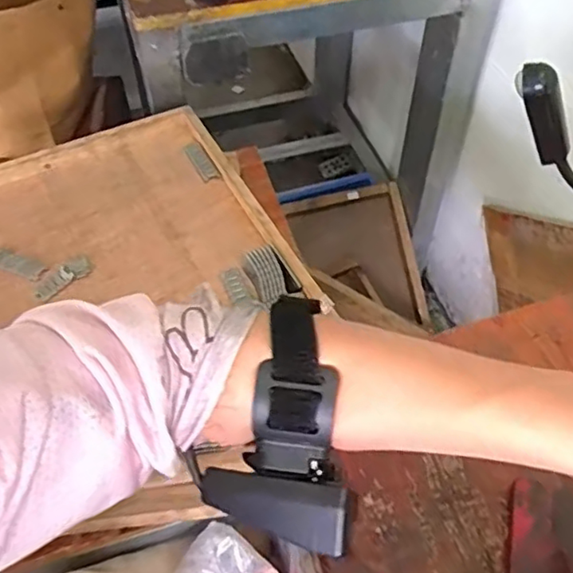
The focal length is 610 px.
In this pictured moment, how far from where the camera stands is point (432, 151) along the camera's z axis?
1.068 metres

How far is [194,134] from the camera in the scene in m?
0.758

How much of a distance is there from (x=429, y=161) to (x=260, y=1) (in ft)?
1.526

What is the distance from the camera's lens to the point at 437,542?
1.179ft

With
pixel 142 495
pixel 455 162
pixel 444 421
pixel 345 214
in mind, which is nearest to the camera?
pixel 444 421

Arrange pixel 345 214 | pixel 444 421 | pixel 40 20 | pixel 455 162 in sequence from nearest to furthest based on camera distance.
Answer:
pixel 444 421
pixel 40 20
pixel 455 162
pixel 345 214

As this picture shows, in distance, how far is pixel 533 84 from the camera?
12.27 inches

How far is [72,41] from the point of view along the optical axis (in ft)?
3.035

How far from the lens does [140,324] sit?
26.6 centimetres

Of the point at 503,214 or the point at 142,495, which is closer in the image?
the point at 142,495

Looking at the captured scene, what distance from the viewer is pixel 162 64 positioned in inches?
30.17

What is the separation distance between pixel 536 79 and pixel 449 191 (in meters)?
0.845

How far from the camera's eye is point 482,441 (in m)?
0.256

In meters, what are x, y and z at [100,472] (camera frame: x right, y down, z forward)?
(-0.074, 0.074, 0.252)

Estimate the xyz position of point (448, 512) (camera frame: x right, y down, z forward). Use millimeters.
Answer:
(97, 135, 370)

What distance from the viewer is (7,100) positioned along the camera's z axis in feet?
3.084

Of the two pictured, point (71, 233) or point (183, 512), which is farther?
point (71, 233)

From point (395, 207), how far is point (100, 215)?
2.249 ft

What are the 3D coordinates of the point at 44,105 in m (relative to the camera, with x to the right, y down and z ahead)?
(-0.378, -0.283, 0.959)

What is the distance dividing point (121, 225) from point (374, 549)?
467mm

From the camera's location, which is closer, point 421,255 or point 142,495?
point 142,495

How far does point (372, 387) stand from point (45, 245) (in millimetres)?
506

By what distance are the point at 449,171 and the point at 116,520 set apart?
0.811m
